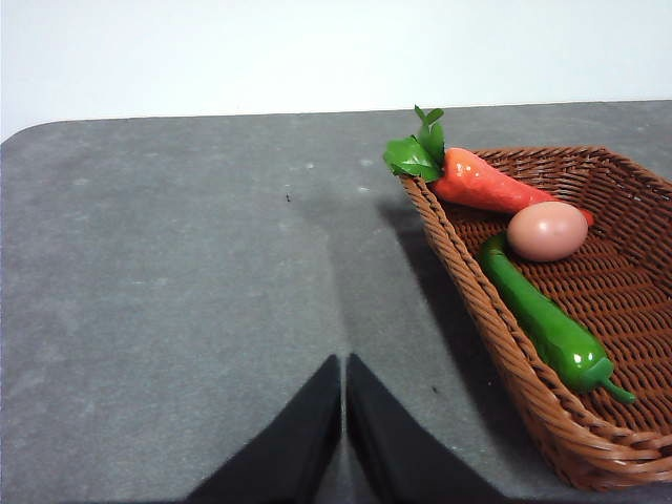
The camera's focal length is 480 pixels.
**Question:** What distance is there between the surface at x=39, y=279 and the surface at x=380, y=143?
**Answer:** about 16.2 in

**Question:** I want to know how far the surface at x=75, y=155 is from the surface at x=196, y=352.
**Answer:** about 15.9 in

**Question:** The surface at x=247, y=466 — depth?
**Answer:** about 2.9 in

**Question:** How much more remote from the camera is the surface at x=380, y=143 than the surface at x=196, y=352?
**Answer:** about 12.6 in

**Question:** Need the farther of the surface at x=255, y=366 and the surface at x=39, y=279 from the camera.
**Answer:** the surface at x=39, y=279

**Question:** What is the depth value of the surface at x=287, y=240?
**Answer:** about 16.2 in

